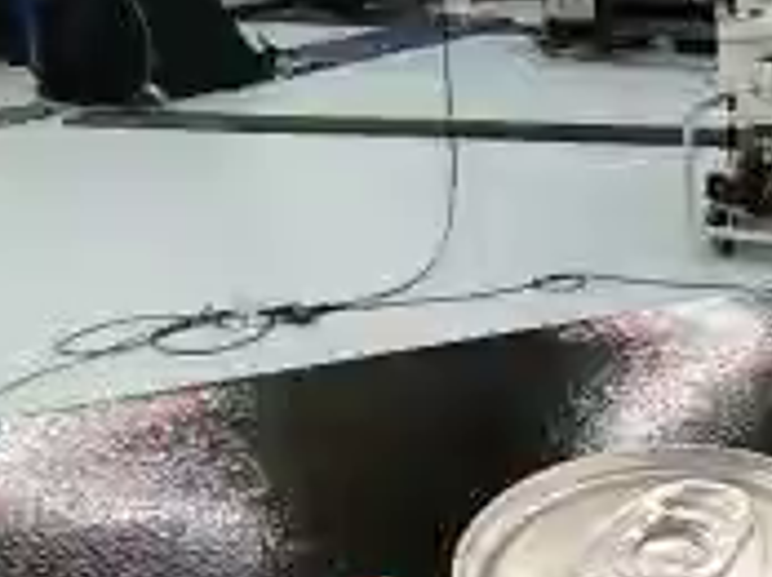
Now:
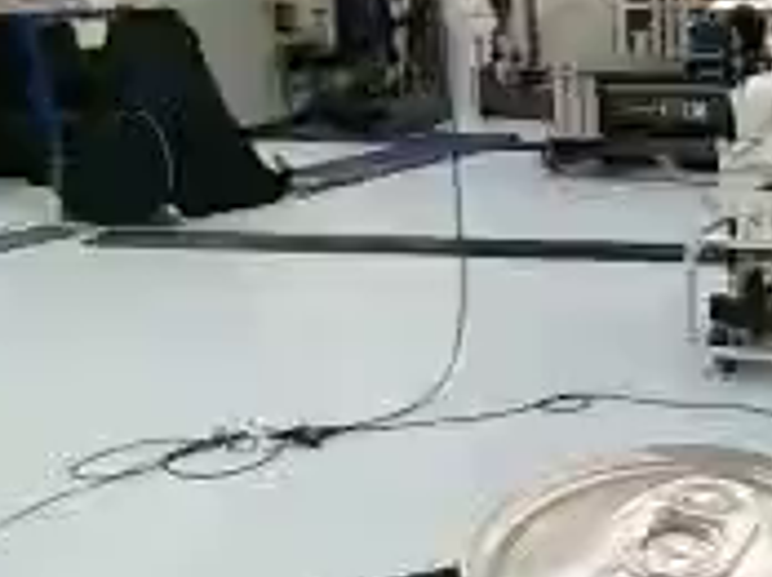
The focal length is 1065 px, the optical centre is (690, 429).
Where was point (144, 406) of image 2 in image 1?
[130, 283]
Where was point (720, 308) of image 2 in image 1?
[718, 188]
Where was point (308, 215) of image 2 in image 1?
[294, 96]
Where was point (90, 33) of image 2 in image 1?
out of view
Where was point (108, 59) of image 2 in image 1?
out of view
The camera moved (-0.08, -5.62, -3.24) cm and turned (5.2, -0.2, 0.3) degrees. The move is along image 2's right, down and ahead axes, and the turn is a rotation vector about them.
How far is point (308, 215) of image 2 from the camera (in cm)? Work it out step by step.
Same point in image 1: (294, 96)
Lens distortion: small
Without the rotation = (294, 96) rotated by (-5.2, 0.2, -0.3) degrees = (306, 202)
Disparity in y = 202 - 215 = -13 px
Pixels from centre = 202 - 429 = -227 px
Depth = (focal length * move down - pixels from centre * move ahead) / disparity = (1065 * (-5.62) - (-227) * (-3.24)) / (-13) = (-5985.3 - 735.48) / (-13) = -6720.78 / (-13) = 517.0 cm
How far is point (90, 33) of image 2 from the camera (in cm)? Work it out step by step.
Same point in image 1: out of view, so can't triangulate
Depth ≈ 582.8 cm
